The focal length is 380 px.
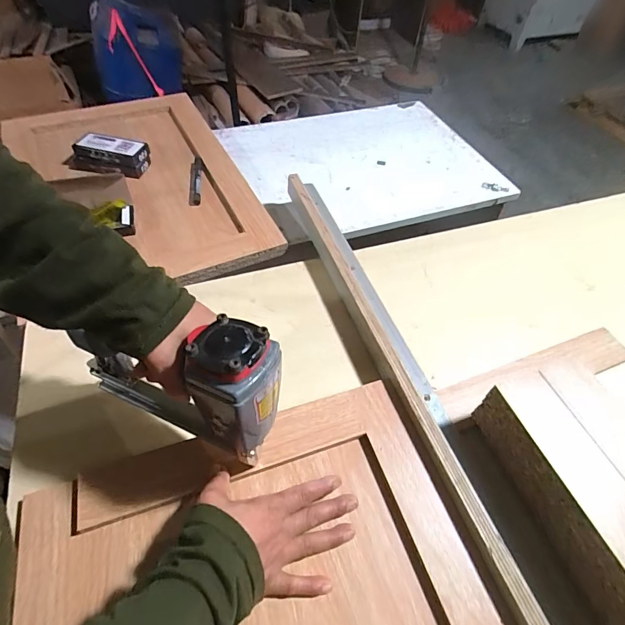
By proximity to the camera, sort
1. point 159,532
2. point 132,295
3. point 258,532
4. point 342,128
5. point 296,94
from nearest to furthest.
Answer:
point 132,295 → point 258,532 → point 159,532 → point 342,128 → point 296,94

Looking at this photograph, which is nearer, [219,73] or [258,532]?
[258,532]

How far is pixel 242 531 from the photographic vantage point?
1.014ft

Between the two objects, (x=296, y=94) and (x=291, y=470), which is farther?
(x=296, y=94)

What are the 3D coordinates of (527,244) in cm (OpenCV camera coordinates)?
(36.2, -11.4, 64.0)

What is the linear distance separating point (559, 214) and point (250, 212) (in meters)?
0.56

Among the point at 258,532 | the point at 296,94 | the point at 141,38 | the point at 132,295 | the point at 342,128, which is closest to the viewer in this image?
the point at 132,295

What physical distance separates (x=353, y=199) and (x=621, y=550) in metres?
0.63

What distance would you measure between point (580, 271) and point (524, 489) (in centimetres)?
39.3

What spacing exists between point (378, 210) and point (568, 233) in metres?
0.33

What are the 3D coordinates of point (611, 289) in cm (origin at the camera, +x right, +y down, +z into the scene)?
(46.8, -3.5, 59.6)

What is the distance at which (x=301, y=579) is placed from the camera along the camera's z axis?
33.4cm

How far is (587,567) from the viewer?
0.33 meters

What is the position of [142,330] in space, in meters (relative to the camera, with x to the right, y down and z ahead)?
(-0.123, 0.013, 0.275)

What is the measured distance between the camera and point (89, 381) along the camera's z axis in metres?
0.46

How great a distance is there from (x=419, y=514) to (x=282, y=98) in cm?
207.7

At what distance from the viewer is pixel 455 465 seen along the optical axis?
1.251 ft

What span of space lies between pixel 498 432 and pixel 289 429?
0.22m

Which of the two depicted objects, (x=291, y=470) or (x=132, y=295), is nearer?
(x=132, y=295)

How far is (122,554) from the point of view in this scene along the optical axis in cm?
35.1

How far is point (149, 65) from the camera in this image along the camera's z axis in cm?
165.3

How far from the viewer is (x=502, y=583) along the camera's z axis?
1.072 feet

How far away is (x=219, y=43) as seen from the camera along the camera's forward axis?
85.97 inches
